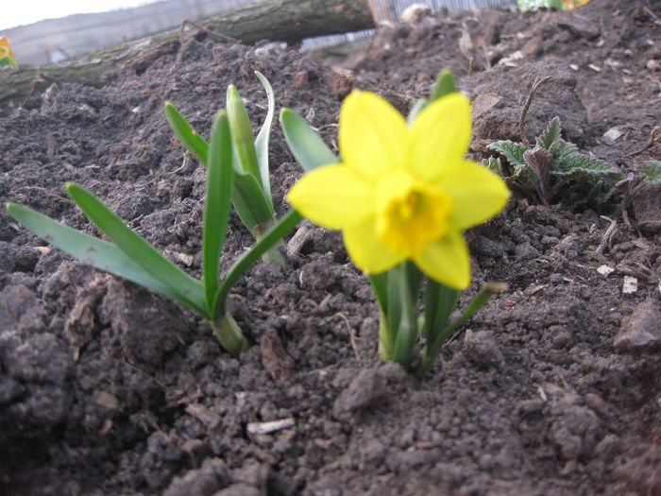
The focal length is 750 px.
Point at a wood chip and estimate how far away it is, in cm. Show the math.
Pixel: (270, 426)
Edge pixels: (247, 430), (295, 421)
Size in the image = sqrt((295 - 247)^2 + (430 - 421)^2) = 49 px
True size: about 1.6 cm
Distance = focal length * true size / size in the image = 750 * 1.6 / 49 = 24.5 cm
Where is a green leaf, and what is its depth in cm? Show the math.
Pixel: (215, 205)
Edge pixels: (213, 318), (223, 112)
Size in the image = sqrt((223 - 213)^2 + (318 - 112)^2) = 206 px
True size: about 6.6 cm
Distance = focal length * true size / size in the image = 750 * 6.6 / 206 = 24.0 cm
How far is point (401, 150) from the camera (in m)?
0.198
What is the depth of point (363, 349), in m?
0.263
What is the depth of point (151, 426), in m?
0.247
